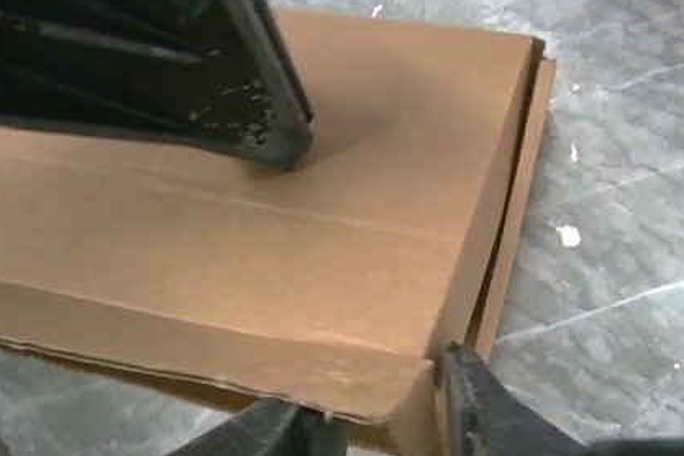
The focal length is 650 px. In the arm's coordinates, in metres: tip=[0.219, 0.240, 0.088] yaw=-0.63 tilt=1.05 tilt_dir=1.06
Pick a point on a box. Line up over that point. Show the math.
Box: pixel (217, 281)
Where the gripper would land: (410, 348)
Gap right in the picture ≈ -0.043 m
Gap up in the picture ≈ 0.015 m
Picture right, in the arm's axes = (cos(yaw), sin(yaw)) = (cos(-0.63), sin(-0.63)) = (0.808, -0.589)
Picture up, in the arm's axes = (-sin(yaw), cos(yaw)) = (0.589, 0.808)
Move = gap right * picture right + gap up * picture up = -0.043 * (0.808, -0.589) + 0.015 * (0.589, 0.808) = (-0.026, 0.037) m
New position = tip + move = (0.219, 0.240) + (-0.026, 0.037) = (0.193, 0.277) m
Length of the move = sqrt((-0.026)^2 + 0.037^2) = 0.045 m
Already lined up (within 0.02 m)? 0.045 >= 0.02, so no
